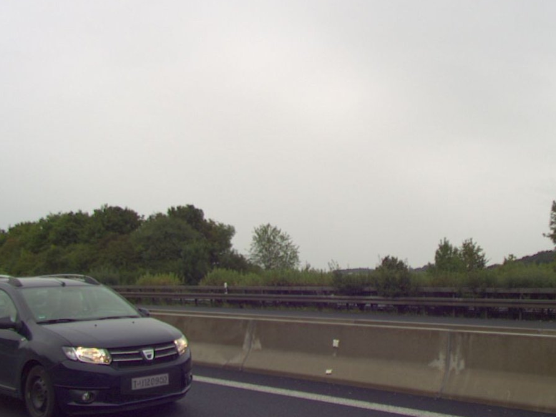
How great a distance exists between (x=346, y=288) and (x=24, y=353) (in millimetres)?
21502

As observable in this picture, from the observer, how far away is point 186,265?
77.4 meters

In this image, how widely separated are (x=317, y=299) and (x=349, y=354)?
20.2 m

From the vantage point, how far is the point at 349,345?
8561mm

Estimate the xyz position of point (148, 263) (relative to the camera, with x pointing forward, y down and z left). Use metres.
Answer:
(79.61, 6.95, 16.46)

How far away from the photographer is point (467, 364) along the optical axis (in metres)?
7.36

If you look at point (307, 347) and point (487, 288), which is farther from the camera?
point (487, 288)

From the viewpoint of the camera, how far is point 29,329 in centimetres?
719

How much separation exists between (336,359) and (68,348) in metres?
3.60

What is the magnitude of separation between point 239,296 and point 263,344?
943 inches

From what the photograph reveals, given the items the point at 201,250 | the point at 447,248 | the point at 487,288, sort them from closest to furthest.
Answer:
the point at 487,288, the point at 447,248, the point at 201,250

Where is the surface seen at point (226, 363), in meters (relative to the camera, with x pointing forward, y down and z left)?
(9.98, 2.44, 0.83)

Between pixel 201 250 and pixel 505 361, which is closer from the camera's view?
pixel 505 361

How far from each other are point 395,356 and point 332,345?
1046 mm

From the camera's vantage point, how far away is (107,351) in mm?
7535

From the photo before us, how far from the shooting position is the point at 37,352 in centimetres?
690

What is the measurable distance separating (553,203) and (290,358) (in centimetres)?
5164

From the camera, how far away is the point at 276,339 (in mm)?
9540

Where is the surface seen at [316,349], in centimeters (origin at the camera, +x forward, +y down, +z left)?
(895, 200, -57)

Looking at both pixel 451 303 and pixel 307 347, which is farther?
pixel 451 303

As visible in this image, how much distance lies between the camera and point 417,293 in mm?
25300

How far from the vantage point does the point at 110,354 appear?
7.47 m

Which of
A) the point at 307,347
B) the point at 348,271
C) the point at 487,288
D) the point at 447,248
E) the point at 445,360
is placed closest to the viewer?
the point at 445,360
